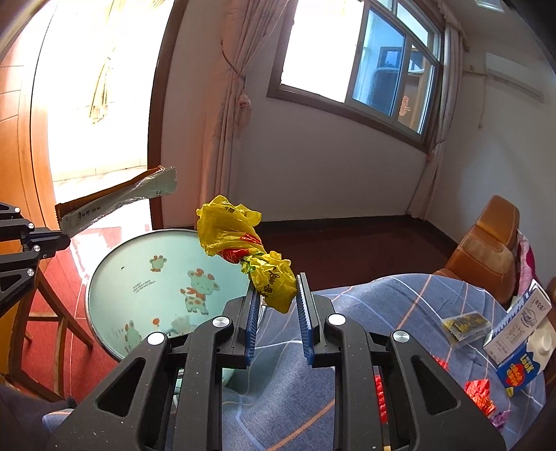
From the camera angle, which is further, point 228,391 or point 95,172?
point 95,172

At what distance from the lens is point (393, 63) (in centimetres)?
116.0

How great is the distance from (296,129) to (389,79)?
103.5cm

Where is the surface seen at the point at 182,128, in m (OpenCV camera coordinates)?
(-0.433, -0.462, 0.857)

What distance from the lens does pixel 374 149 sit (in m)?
1.45

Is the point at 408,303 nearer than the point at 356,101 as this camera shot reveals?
Yes

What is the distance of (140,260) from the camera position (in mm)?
283

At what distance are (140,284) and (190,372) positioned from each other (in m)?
0.31

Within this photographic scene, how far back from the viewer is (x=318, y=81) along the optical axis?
3.481 feet

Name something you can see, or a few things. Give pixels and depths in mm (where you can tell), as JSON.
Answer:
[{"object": "crumpled yellow plastic bag", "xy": [240, 243], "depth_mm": 141}, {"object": "wooden stool", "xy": [52, 312]}, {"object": "orange armchair", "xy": [487, 249]}, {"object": "blue plaid cloth", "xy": [400, 305], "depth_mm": 232}, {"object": "milk carton", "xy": [521, 340]}, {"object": "small dark packet", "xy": [466, 326]}]

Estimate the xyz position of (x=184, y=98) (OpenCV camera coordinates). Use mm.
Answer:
(-410, -588, 781)

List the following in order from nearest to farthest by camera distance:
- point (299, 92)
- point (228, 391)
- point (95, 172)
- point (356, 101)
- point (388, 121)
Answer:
point (228, 391) < point (299, 92) < point (356, 101) < point (388, 121) < point (95, 172)

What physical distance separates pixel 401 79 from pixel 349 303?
76.25 inches

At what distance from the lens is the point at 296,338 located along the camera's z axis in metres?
0.20

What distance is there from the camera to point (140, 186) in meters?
0.20

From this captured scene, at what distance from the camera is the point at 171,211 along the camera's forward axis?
3.489 ft

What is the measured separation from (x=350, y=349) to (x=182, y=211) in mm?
1166

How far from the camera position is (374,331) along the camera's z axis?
196mm
